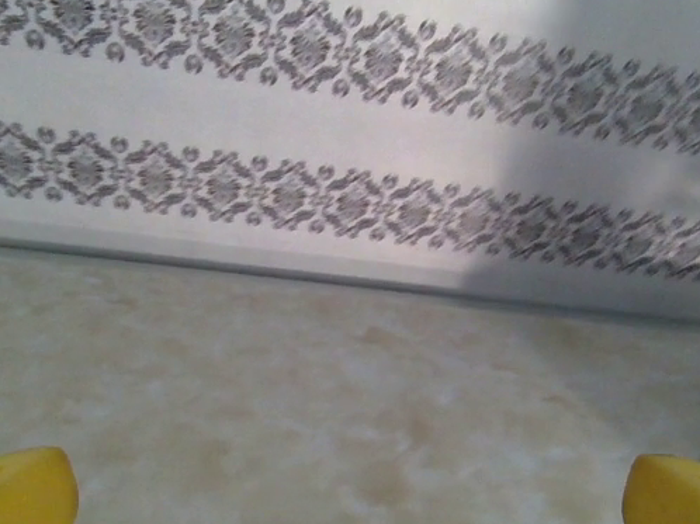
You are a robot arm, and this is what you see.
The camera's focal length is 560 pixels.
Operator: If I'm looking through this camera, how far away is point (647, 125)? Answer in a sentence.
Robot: It's roughly 500 millimetres from the lens.
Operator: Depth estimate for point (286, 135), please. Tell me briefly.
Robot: Depth: 481 millimetres.
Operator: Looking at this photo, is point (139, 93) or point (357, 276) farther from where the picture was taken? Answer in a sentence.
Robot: My answer is point (357, 276).
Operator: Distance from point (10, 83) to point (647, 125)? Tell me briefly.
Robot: 543 millimetres or so.
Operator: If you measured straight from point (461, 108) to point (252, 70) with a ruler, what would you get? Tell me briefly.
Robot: About 179 millimetres apart.
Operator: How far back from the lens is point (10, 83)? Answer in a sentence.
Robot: Its depth is about 441 millimetres.
